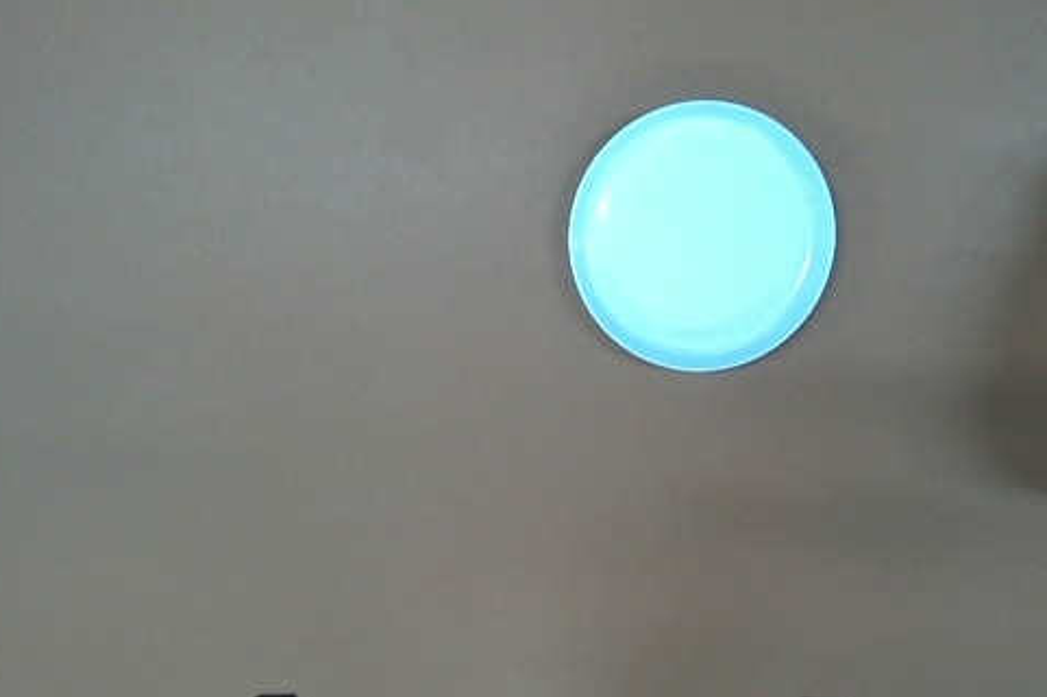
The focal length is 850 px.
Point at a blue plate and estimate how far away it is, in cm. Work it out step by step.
Pixel: (704, 216)
Edges: (642, 355), (763, 114)
Span in pixels = sqrt((763 - 642)**2 + (355 - 114)**2) = 270 px
Actual span ~ 18.5 cm
Distance from the camera = focal length * actual span / span in pixels = 850 * 18.5 / 270 = 58.2 cm
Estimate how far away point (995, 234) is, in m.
0.60
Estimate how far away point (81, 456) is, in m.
0.67
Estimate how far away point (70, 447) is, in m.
0.66
